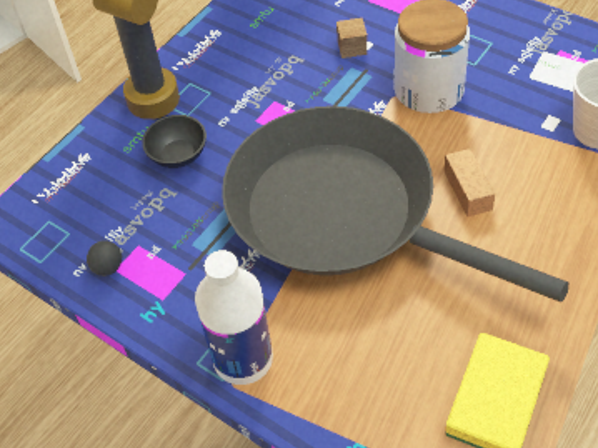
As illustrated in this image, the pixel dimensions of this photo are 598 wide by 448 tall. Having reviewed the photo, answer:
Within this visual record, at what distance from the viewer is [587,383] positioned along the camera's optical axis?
5.901 feet

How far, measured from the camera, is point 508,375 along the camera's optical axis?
3.016 feet

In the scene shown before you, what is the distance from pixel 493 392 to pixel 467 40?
421mm

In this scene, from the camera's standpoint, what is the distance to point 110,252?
1.025 metres

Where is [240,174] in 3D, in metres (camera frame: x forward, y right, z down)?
(1.089, -0.069, -0.059)

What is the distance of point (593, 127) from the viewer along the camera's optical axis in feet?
3.536

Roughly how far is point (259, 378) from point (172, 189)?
0.918 feet

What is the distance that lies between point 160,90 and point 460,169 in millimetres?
393

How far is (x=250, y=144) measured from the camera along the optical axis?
1101 millimetres

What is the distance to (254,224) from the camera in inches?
42.30

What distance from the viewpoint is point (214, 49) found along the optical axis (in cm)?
126.2

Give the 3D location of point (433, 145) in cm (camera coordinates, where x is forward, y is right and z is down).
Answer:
(113.1, 16.5, -9.6)

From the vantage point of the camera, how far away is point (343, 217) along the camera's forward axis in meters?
1.071

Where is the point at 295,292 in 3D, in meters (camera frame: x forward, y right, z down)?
(1.021, -0.004, 0.074)

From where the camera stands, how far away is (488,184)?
1.051 m

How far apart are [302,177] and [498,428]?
380 millimetres
